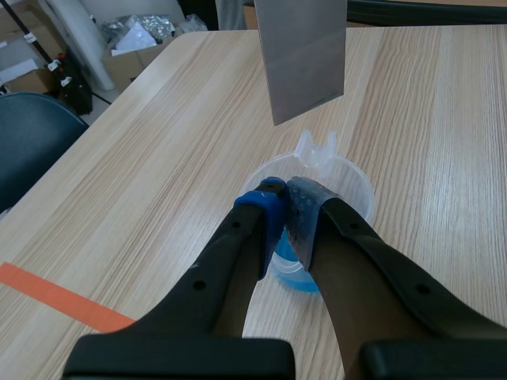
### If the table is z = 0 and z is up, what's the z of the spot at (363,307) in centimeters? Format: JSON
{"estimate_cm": 17.1}

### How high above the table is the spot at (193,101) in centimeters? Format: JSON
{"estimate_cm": 0.0}

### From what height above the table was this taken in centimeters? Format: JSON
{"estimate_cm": 25.7}

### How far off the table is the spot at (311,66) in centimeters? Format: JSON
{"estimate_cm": 17.4}

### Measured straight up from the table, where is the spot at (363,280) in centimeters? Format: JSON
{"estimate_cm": 17.5}

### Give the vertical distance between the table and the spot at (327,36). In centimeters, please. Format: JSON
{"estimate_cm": 18.5}

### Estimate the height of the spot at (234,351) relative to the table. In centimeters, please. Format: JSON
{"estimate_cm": 20.7}

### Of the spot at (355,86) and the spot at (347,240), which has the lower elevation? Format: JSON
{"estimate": "spot at (355,86)"}

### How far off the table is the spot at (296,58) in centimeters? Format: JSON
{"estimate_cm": 18.1}

